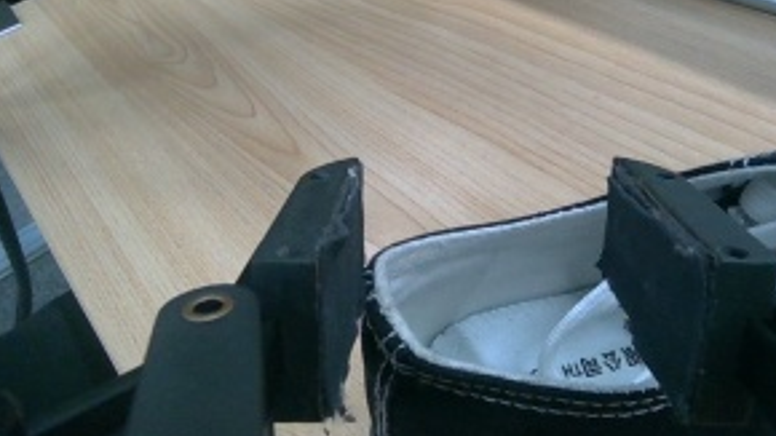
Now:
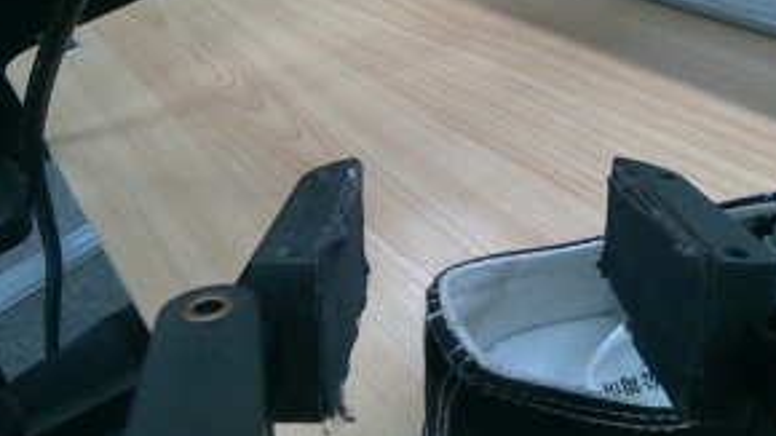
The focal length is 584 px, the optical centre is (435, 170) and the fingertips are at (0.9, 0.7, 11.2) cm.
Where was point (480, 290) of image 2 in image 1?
[423, 270]
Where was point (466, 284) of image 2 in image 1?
[407, 264]
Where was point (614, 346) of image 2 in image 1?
[573, 325]
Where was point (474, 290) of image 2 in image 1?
[417, 270]
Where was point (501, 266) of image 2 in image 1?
[446, 243]
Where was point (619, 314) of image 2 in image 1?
[580, 291]
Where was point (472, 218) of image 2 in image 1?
[432, 195]
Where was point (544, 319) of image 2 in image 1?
[501, 299]
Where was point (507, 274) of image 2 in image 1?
[453, 252]
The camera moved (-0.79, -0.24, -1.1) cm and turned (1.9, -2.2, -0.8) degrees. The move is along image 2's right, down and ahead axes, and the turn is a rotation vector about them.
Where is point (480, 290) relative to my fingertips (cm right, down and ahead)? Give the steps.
In image 1: (423, 270)
Lens distortion: small
Corrected for the turn = (423, 270) rotated by (-1.9, 2.2, 0.8) degrees = (444, 290)
Parallax in x = 444 - 480 = -36 px
Pixels from centre = 444 - 435 = 9 px
Depth = (focal length · move right - pixels from centre · move ahead) / parallax = (584 · (-0.79) - 9 · (-1.1)) / (-36) = (-461.36 - (-9.9)) / (-36) = -451.46 / (-36) = 12.5 cm
Right of the camera = (x - centre x) · depth / focal length = (480 - 435) · 12.5 / 584 = 1.0 cm
Down from the camera = (y - centre y) · depth / focal length = (290 - 170) · 12.5 / 584 = 2.6 cm
Offset = (right, down, depth) - fingertips = (1.0, 2.6, 12.5) - (0.9, 0.7, 11.2) = (0.1, 1.9, 1.3) cm
Between the fingers? no
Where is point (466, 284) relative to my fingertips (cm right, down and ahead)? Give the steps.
In image 1: (407, 264)
Lens distortion: small
Corrected for the turn = (407, 264) rotated by (-1.9, 2.2, 0.8) degrees = (428, 284)
Parallax in x = 428 - 466 = -38 px
Pixels from centre = 428 - 435 = -7 px
Depth = (focal length · move right - pixels from centre · move ahead) / parallax = (584 · (-0.79) - (-7) · (-1.1)) / (-38) = (-461.36 - 7.7) / (-38) = -469.06 / (-38) = 12.3 cm
Right of the camera = (x - centre x) · depth / focal length = (466 - 435) · 12.3 / 584 = 0.7 cm
Down from the camera = (y - centre y) · depth / focal length = (284 - 170) · 12.3 / 584 = 2.4 cm
Offset = (right, down, depth) - fingertips = (0.7, 2.4, 12.3) - (0.9, 0.7, 11.2) = (-0.2, 1.7, 1.1) cm
Between the fingers? no
